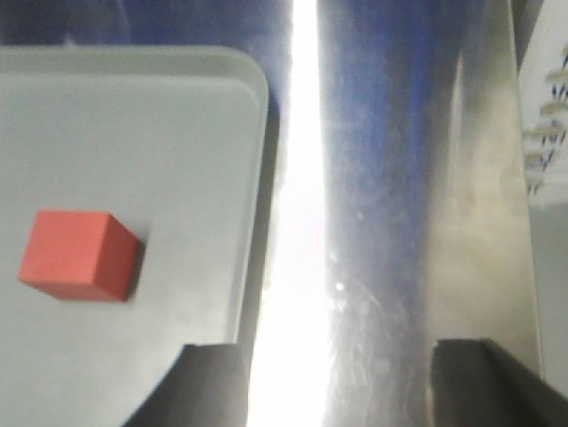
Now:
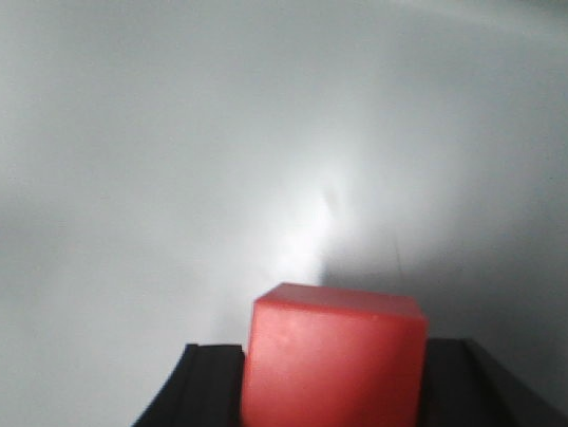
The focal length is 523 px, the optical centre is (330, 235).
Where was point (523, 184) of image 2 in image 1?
[172, 151]
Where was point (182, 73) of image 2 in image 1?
out of view
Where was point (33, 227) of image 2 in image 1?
out of view
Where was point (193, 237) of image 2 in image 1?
out of view
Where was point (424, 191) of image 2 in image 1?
[118, 165]
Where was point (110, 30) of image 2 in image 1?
out of view
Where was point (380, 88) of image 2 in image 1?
[89, 119]
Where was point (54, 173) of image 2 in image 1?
out of view
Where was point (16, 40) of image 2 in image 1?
out of view
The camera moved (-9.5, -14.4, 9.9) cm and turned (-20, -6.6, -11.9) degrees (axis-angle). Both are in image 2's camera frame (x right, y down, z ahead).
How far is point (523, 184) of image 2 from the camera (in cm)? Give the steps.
Match in image 1: (172, 151)
Lens distortion: small
Corrected for the turn = (172, 151) rotated by (20, 6.6, 11.9) degrees = (262, -80)
Shift in y = -80 - 184 = -264 px
Pixels from centre = -80 - 235 = -315 px
Depth = (focal length × move down - pixels from centre × move ahead) / shift = (523 × (-14.4) - (-315) × 9.9) / (-264) = (-7531.2 - (-3118.5)) / (-264) = -4412.7 / (-264) = 16.7 cm
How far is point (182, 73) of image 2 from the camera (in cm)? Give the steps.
Match in image 1: out of view, so can't triangulate
Estimated depth ≈ 18.2 cm
